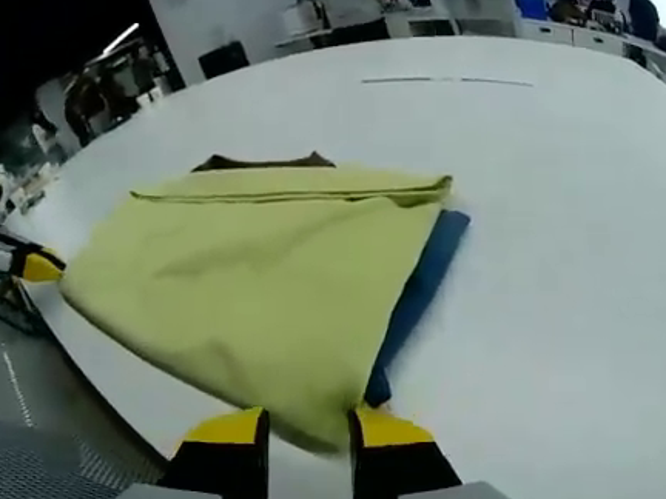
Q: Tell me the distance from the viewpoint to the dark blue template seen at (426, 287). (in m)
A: approx. 0.162m
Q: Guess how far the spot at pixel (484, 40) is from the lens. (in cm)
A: approx. 72.8cm
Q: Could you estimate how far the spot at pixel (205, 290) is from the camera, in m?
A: approx. 0.195m
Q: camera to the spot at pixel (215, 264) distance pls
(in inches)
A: approx. 8.4in
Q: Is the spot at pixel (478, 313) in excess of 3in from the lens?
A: yes
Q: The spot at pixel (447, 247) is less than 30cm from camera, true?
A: yes
